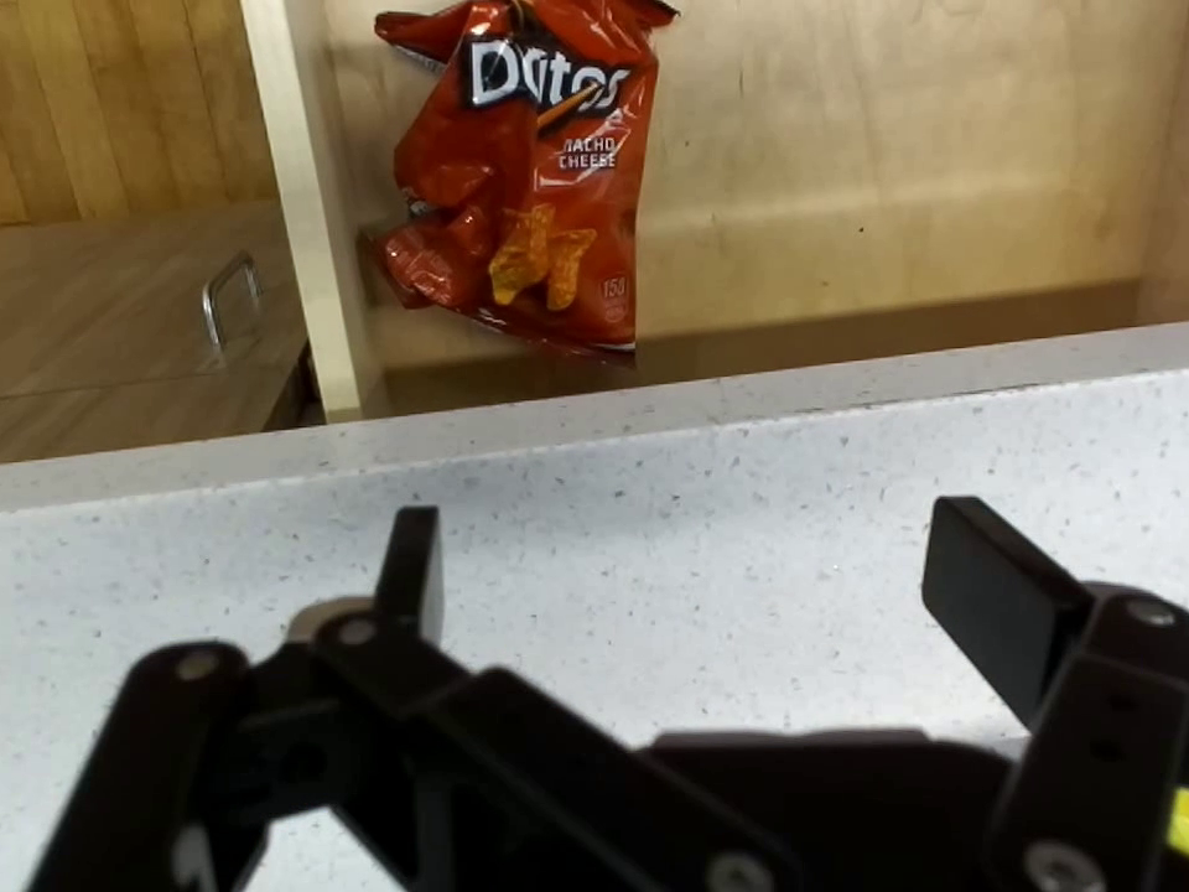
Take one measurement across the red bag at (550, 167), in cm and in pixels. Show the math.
True span: about 9.4 cm
Edge pixels: (398, 148), (641, 179)
Apparent span = sqrt((641 - 398)^2 + (179 - 148)^2) = 245 px
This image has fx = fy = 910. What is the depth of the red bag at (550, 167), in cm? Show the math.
Distance = focal length * true span / apparent span = 910 * 9.4 / 245 = 34.9 cm
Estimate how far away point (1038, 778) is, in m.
0.081
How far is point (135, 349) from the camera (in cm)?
49.2
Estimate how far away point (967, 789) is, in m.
0.090
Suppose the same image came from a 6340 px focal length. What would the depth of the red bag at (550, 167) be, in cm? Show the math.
Distance = focal length * true span / apparent span = 6340 * 9.4 / 245 = 243.2 cm
